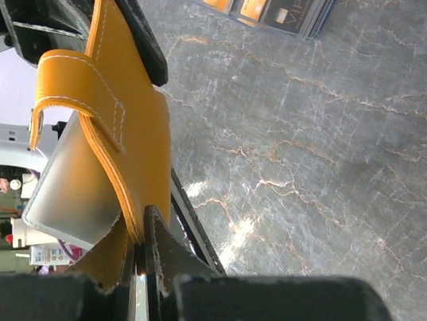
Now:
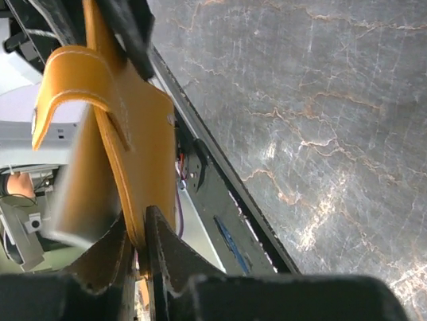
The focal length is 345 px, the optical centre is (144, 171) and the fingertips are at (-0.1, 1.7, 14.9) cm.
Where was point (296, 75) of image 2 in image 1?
[265, 121]
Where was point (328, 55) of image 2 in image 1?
[298, 111]
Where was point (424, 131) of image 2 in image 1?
[369, 187]
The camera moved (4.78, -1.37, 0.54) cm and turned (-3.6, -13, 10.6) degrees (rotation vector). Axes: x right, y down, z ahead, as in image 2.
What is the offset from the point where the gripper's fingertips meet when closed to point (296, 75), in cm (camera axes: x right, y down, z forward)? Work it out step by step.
Same point in image 1: (265, 121)
Lens distortion: small
Without the rotation = (265, 121) rotated by (3.6, 13, -10.6) degrees = (349, 60)
Shift in x = 349 - 296 = 53 px
Pixels from centre = 349 - 144 = 205 px
Depth = (focal length * move right - pixels from centre * move ahead) / shift = (345 * 4.78 - 205 * 0.54) / 53 = (1649.1 - 110.7) / 53 = 1538.4 / 53 = 29.0 cm
Right of the camera = (x - centre x) * depth / focal length = (296 - 144) * 29.0 / 345 = 12.8 cm
Down from the camera = (y - centre y) * depth / focal length = (75 - 171) * 29.0 / 345 = -8.1 cm
From the fingertips = (right, down, depth) - fingertips = (12.8, -8.1, 29.0) - (-0.1, 1.7, 14.9) = (12.9, -9.8, 14.1) cm
Is that point where the fingertips would close? no
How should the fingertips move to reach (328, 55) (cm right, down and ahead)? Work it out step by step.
Same point in image 1: (298, 111)
Lens distortion: small
Without the rotation = (298, 111) rotated by (3.6, 13, -10.6) degrees = (389, 38)
Shift in x = 389 - 328 = 61 px
Pixels from centre = 389 - 144 = 245 px
Depth = (focal length * move right - pixels from centre * move ahead) / shift = (345 * 4.78 - 245 * 0.54) / 61 = (1649.1 - 132.3) / 61 = 1516.8 / 61 = 24.9 cm
Right of the camera: about 13.4 cm
Down from the camera: about -8.5 cm
From the fingertips = (right, down, depth) - fingertips = (13.4, -8.5, 24.9) - (-0.1, 1.7, 14.9) = (13.5, -10.2, 10.0) cm
Is that point where the fingertips would close? no
